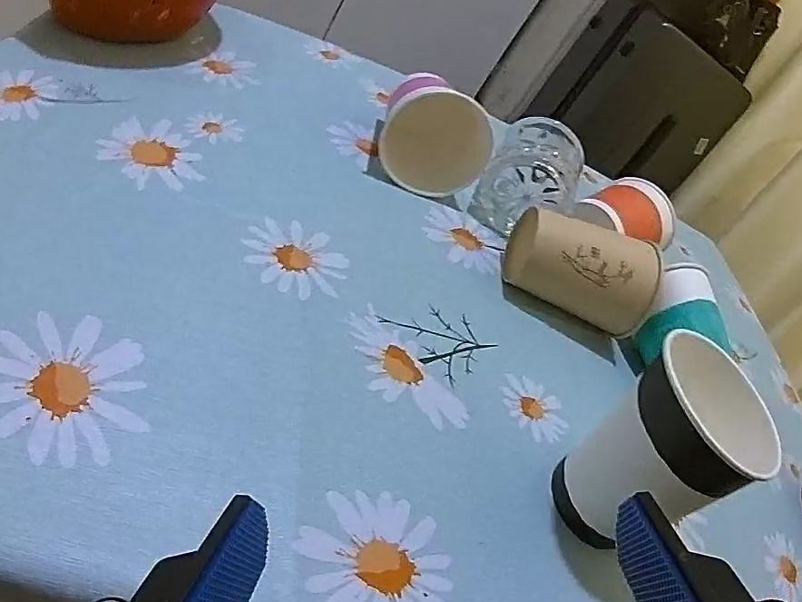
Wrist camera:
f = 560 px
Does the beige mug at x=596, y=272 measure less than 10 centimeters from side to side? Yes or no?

Yes.

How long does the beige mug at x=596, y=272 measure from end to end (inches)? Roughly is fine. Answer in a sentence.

The actual length of the beige mug at x=596, y=272 is close to 4 inches.

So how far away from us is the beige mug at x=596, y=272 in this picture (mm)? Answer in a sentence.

Seen from the camera, the beige mug at x=596, y=272 lies at a depth of 326 millimeters.

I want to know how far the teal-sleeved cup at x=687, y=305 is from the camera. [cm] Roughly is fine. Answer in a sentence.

The teal-sleeved cup at x=687, y=305 appears at a camera distance of 34 centimeters.

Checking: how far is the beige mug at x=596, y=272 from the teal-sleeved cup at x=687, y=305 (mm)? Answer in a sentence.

The distance from the beige mug at x=596, y=272 to the teal-sleeved cup at x=687, y=305 is 71 millimeters.

